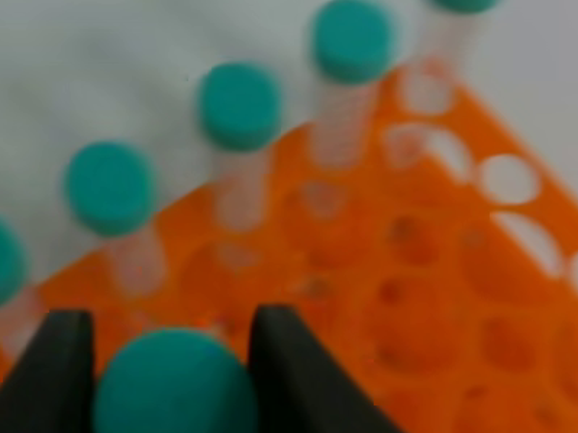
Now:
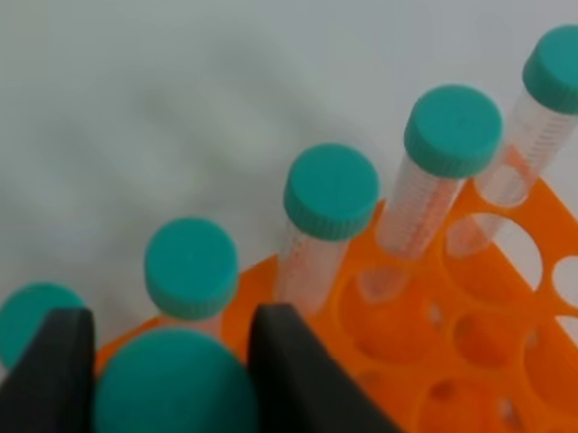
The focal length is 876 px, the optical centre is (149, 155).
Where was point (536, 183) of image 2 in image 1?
[456, 89]
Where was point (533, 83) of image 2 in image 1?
out of view
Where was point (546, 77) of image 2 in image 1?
out of view
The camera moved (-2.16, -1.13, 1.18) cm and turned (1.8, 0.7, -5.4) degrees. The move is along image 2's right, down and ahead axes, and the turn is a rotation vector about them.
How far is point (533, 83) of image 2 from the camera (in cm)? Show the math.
Same point in image 1: out of view, so can't triangulate
Depth ≈ 22.2 cm
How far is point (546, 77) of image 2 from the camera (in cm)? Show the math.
Same point in image 1: out of view, so can't triangulate
Depth ≈ 21.7 cm
